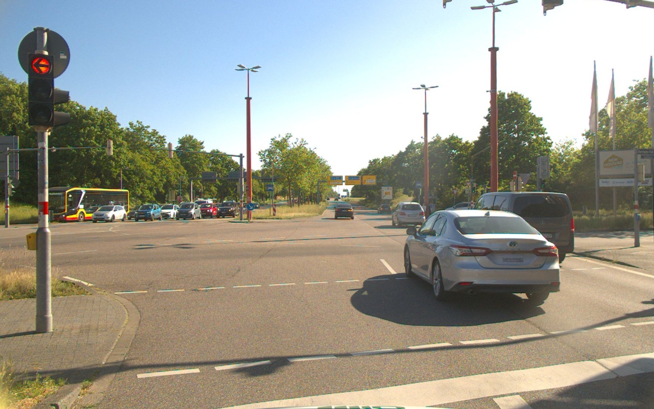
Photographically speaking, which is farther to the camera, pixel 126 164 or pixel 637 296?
pixel 126 164

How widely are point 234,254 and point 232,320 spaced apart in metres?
8.92

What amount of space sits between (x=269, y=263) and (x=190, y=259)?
243 cm

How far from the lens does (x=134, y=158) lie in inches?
2995

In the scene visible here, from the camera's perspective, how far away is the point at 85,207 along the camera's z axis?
178 feet

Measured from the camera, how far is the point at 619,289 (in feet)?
34.0

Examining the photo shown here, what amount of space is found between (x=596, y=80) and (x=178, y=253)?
29667mm

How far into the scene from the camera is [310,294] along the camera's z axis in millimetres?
9599

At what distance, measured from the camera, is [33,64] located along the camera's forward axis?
20.9 feet

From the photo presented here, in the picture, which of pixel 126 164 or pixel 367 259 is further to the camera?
pixel 126 164

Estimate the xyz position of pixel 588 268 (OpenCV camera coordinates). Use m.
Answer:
(6.34, 1.59, 13.62)

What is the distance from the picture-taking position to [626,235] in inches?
1044

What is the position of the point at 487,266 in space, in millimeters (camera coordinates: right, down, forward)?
(2217, 887, 7860)

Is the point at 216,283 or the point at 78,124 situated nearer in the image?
the point at 216,283

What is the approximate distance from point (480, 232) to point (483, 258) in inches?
18.4

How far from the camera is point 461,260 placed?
26.7 feet

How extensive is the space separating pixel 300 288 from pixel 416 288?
2158mm

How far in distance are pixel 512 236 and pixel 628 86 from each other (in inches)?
1448

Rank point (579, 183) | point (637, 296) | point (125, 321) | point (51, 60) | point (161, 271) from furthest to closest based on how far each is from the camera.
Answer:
point (579, 183), point (161, 271), point (637, 296), point (125, 321), point (51, 60)

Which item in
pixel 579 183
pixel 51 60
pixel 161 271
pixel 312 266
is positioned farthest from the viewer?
pixel 579 183

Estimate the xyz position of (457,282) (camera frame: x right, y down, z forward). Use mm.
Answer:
(1852, 1145, 8131)

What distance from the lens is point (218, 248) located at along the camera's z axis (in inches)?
730

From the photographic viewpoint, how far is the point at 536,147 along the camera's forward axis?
62466 millimetres
